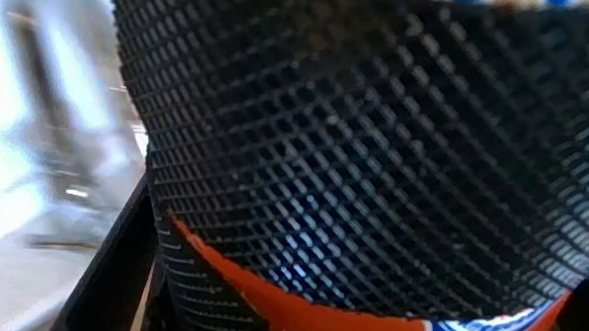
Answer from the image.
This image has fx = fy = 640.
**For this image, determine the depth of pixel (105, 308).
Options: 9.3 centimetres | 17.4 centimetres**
9.3 centimetres

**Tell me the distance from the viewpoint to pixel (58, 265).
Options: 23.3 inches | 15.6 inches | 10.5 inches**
23.3 inches

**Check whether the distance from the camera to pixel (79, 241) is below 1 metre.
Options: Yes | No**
Yes

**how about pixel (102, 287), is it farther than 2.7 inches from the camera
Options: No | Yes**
Yes

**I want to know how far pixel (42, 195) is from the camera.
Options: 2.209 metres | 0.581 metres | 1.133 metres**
0.581 metres

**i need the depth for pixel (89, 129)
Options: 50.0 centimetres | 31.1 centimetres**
50.0 centimetres

